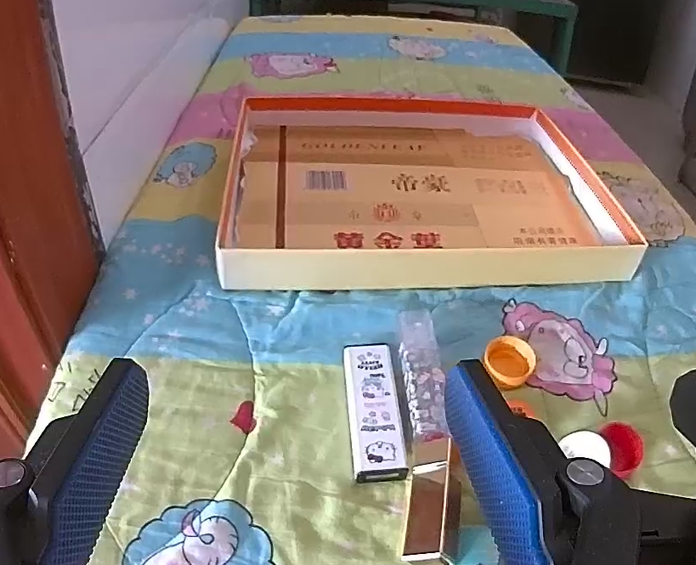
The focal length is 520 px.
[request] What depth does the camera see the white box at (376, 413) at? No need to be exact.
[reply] 262 mm
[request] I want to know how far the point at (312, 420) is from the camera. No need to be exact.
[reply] 266 mm
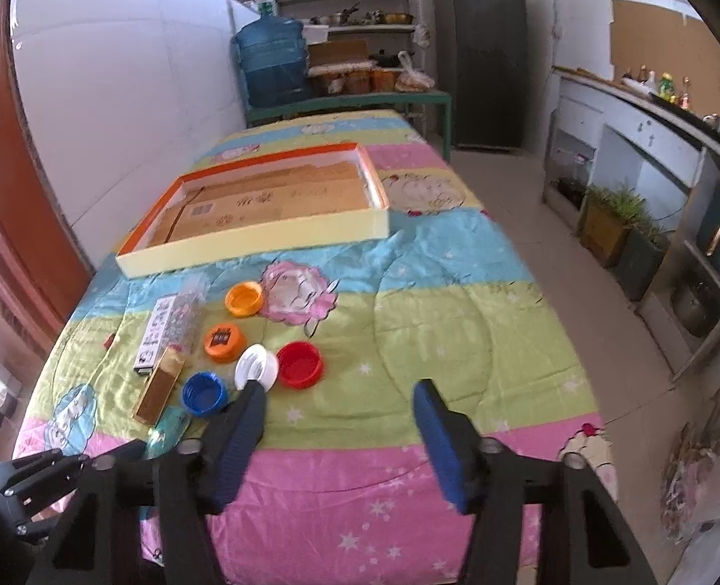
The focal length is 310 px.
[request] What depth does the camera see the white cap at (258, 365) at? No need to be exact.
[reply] 190 mm
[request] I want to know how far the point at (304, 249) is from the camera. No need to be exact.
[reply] 292 mm
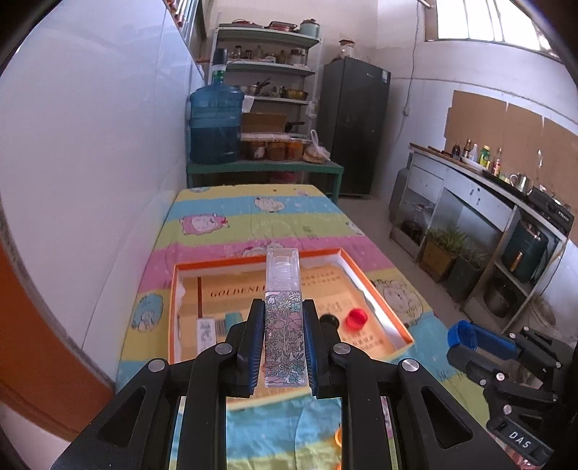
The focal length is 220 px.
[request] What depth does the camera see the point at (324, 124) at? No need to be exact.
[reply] 1974 mm
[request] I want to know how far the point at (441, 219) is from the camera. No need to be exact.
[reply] 1237 mm
